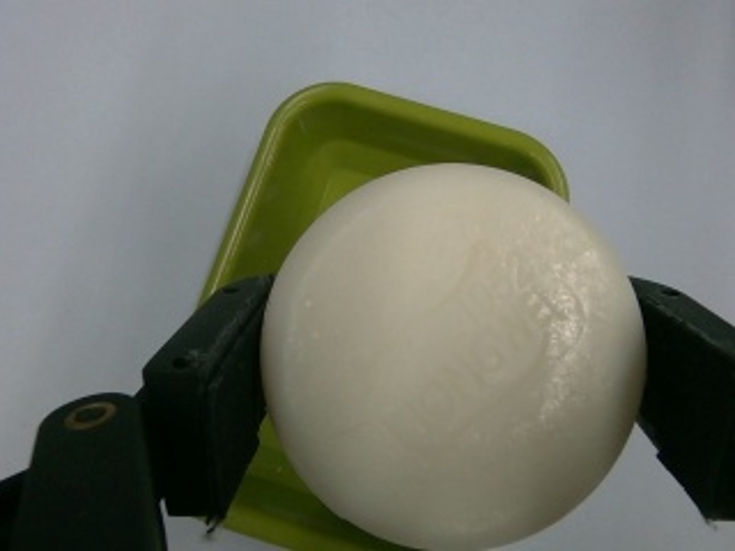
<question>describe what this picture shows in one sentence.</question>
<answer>a black gripper holds a round, cream-white bar of soap over a green dish on a pale surface.</answer>
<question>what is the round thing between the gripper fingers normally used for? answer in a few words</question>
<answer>washing hands or body</answer>
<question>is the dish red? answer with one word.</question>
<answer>no</answer>
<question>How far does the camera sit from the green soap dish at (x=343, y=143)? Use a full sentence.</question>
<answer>As far as I can tell, the green soap dish at (x=343, y=143) is 17.0cm from the camera.</answer>
